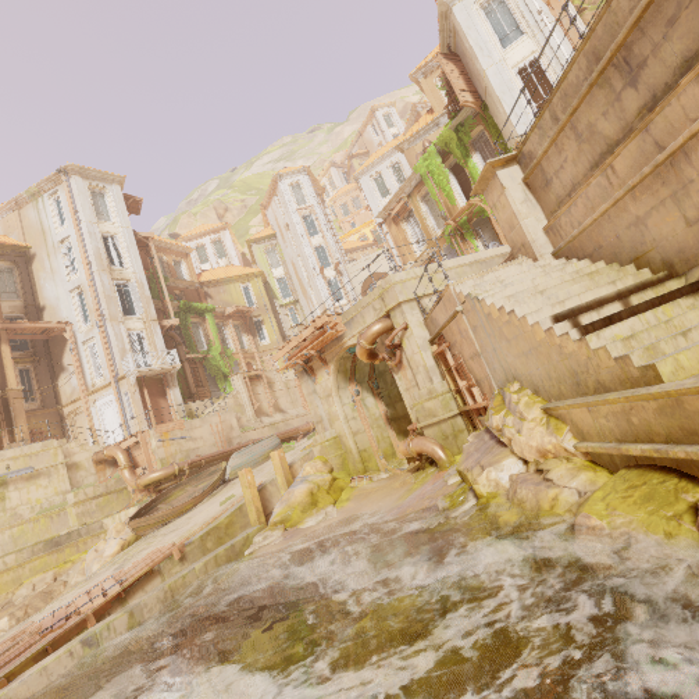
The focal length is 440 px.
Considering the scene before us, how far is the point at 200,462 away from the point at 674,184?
22.9m

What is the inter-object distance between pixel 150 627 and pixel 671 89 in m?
15.8

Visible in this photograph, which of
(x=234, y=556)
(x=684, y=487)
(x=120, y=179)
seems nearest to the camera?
(x=684, y=487)

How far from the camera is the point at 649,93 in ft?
22.3

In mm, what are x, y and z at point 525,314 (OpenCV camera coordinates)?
(3208, -652, 7841)

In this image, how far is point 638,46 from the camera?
6665 mm

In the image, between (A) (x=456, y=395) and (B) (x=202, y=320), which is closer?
(A) (x=456, y=395)

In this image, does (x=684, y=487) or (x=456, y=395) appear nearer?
(x=684, y=487)

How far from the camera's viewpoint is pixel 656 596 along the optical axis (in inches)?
192

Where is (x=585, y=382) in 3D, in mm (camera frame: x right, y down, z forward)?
(3687, 496, 6770)

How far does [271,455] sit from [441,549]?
10993 mm

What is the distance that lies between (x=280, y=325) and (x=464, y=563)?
4351cm

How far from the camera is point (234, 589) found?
13.3 metres

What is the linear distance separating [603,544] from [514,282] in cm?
575

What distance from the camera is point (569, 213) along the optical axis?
31.5 feet

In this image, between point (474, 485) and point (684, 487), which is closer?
point (684, 487)

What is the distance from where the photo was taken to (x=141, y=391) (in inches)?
1187

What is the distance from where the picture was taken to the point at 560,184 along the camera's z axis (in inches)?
386

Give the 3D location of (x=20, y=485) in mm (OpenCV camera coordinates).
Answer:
(-14908, 6076, 21622)

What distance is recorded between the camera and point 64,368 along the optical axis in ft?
103

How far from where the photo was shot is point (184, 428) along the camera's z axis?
24652 millimetres

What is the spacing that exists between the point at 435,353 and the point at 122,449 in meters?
17.6

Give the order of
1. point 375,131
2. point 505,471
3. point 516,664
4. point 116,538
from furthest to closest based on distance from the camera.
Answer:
point 375,131 → point 116,538 → point 505,471 → point 516,664
